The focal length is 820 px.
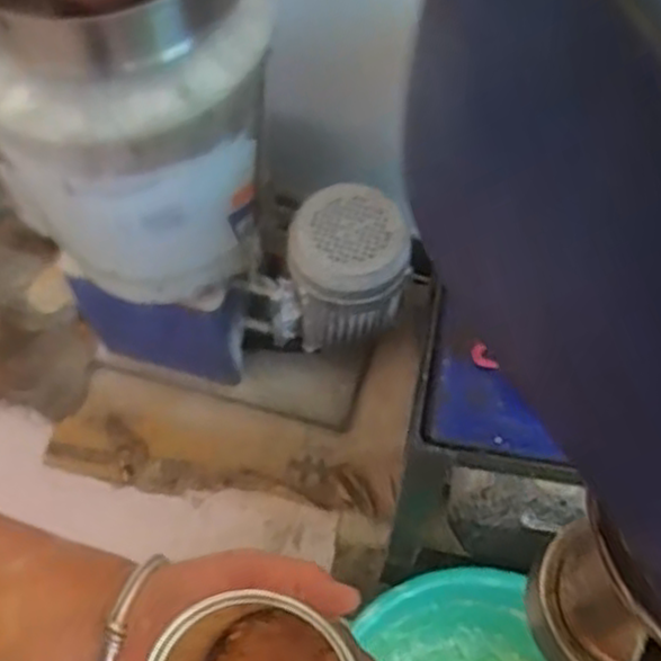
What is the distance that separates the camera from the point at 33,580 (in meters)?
0.360

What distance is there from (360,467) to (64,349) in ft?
2.010

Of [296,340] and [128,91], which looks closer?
[128,91]

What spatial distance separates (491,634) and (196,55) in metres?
0.941

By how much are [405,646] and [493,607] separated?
14.6 centimetres

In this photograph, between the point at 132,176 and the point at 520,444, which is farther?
the point at 132,176

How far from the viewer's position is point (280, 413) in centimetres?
144.5

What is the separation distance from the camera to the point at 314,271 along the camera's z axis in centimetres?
114.1

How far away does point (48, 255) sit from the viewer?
1.499m

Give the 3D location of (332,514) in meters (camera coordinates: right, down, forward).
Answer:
(0.003, 0.311, 1.378)

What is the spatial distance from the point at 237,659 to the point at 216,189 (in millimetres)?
658

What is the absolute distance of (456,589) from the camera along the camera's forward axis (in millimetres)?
1176

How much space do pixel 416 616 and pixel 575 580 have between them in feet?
2.571

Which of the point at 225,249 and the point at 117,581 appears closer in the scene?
the point at 117,581

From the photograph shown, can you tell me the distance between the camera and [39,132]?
82.1cm

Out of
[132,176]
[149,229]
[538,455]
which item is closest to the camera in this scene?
[538,455]

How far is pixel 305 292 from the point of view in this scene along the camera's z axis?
1.200 m

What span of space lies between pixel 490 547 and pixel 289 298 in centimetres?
45.7

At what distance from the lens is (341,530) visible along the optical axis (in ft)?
4.518

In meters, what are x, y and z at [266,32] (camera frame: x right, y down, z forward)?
(-0.066, -0.304, 0.835)

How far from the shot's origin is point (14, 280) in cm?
153.6

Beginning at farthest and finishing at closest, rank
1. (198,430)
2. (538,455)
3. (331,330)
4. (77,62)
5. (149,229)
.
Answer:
(198,430), (331,330), (149,229), (77,62), (538,455)

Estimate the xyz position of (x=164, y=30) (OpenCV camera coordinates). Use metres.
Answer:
(-0.157, -0.284, 0.773)
